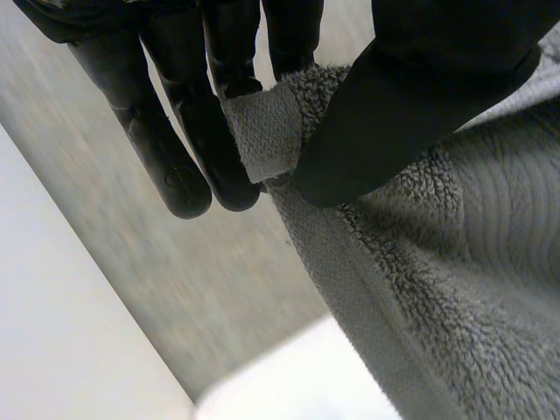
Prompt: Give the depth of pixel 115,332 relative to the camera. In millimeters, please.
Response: Around 593mm.

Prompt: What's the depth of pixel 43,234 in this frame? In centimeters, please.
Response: Around 55.7cm.

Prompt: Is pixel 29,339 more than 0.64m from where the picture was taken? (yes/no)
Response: No.

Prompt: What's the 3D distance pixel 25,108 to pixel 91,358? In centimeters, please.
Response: Around 46.3cm.

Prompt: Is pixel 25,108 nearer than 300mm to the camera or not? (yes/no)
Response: No.

